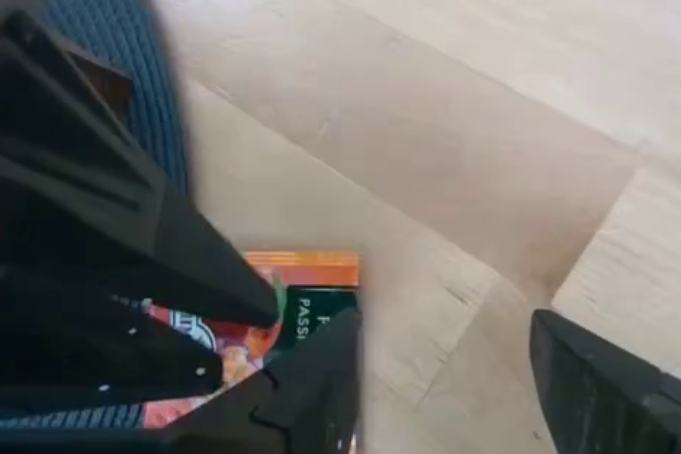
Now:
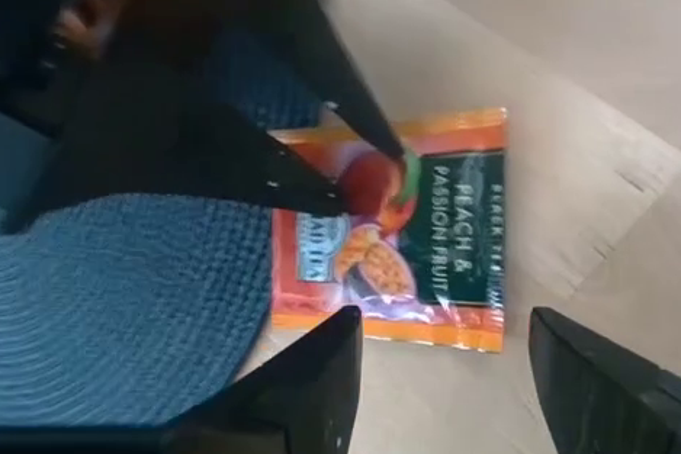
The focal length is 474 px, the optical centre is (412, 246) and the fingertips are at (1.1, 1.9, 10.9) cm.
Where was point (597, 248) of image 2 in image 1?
[437, 356]
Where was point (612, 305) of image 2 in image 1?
[455, 405]
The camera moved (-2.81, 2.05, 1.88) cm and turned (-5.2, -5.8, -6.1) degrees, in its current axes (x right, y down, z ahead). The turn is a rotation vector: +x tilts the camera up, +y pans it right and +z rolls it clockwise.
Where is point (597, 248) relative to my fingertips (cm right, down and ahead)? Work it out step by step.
In image 1: (437, 356)
Lens distortion: small
With the camera's turn undone = (437, 356) rotated by (5.2, 5.8, 6.1) degrees = (475, 317)
Shift in x = 475 - 597 = -122 px
Pixels from centre = 475 - 412 = 63 px
Depth = (focal length * move right - pixels from centre * move ahead) / shift = (474 * (-2.81) - 63 * 1.88) / (-122) = (-1331.94 - 118.44) / (-122) = -1450.38 / (-122) = 11.9 cm
Right of the camera = (x - centre x) * depth / focal length = (597 - 412) * 11.9 / 474 = 4.6 cm
Down from the camera = (y - centre y) * depth / focal length = (248 - 246) * 11.9 / 474 = 0.1 cm
From the fingertips = (right, down, depth) - fingertips = (4.6, 0.1, 11.9) - (1.1, 1.9, 10.9) = (3.5, -1.8, 1.0) cm
Between the fingers? no
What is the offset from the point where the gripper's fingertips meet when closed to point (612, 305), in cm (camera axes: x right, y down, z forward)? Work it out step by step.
In image 1: (455, 405)
Lens distortion: small
With the camera's turn undone = (455, 405) rotated by (5.2, 5.8, 6.1) degrees = (487, 366)
Shift in x = 487 - 612 = -125 px
Pixels from centre = 487 - 412 = 75 px
Depth = (focal length * move right - pixels from centre * move ahead) / shift = (474 * (-2.81) - 75 * 1.88) / (-125) = (-1331.94 - 141) / (-125) = -1472.94 / (-125) = 11.8 cm
Right of the camera = (x - centre x) * depth / focal length = (612 - 412) * 11.8 / 474 = 5.0 cm
Down from the camera = (y - centre y) * depth / focal length = (305 - 246) * 11.8 / 474 = 1.5 cm
From the fingertips = (right, down, depth) - fingertips = (5.0, 1.5, 11.8) - (1.1, 1.9, 10.9) = (3.9, -0.4, 0.9) cm
Between the fingers? maybe
